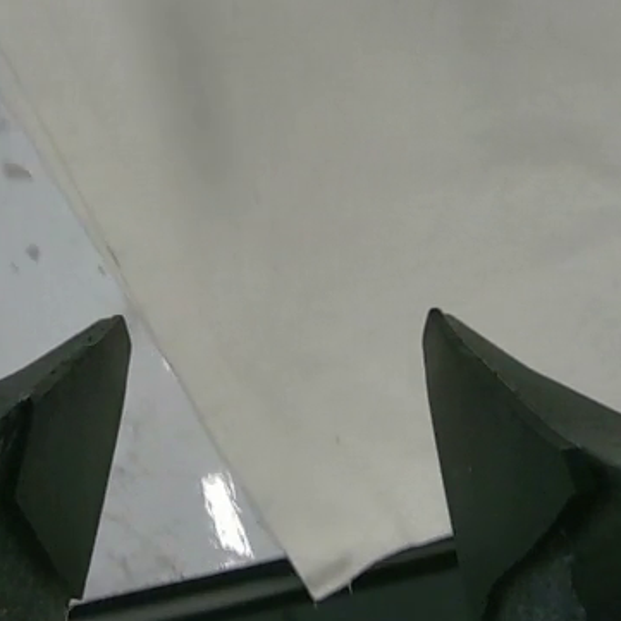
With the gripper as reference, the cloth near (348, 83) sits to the right.
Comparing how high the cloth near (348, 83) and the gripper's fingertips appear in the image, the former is higher.
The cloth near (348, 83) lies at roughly 26.0 cm from the camera.
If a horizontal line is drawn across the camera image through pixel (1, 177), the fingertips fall below it.
